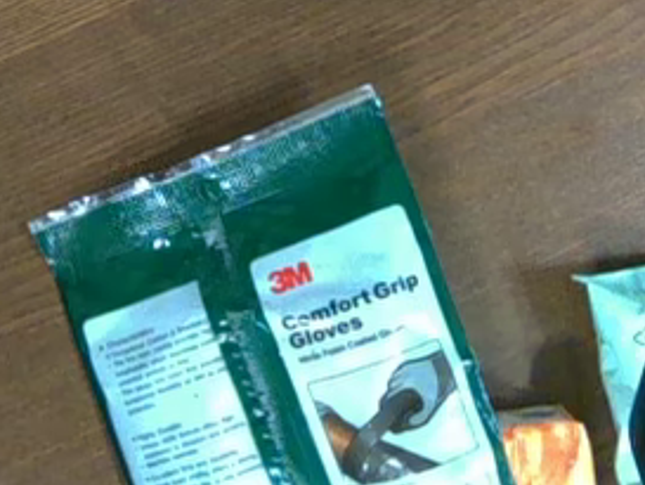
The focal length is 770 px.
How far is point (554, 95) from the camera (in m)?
0.31
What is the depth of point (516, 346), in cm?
29.9
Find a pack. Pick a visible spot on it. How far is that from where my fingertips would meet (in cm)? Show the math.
Where the fingertips would meet: at (252, 403), depth ≈ 9.5 cm
Pack: at (282, 363), depth ≈ 27.2 cm
Forward = object depth − fingertip depth = 27.2 − 9.5 = 17.7 cm
Right of the fingertips ≈ 0.9 cm
Down from the fingertips ≈ 4.8 cm
Straight-line distance = √(forward² + right² + down²) = √(17.7² + 0.9² + 4.8²) = 18.4 cm
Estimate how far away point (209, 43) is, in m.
0.32
